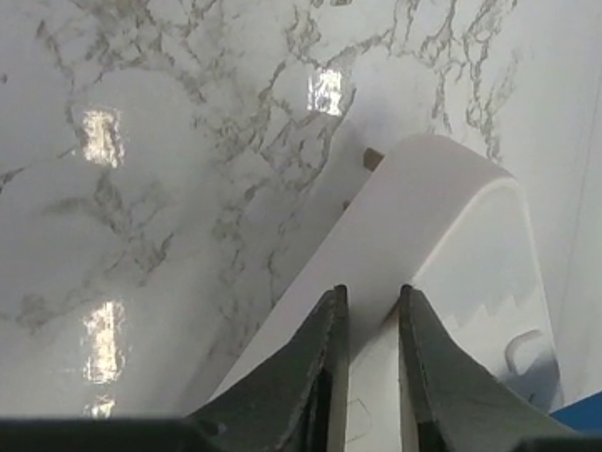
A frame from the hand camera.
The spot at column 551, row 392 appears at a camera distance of 21 centimetres.
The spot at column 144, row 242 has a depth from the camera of 16 centimetres.
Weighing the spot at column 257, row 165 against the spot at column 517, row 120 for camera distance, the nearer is the spot at column 257, row 165.
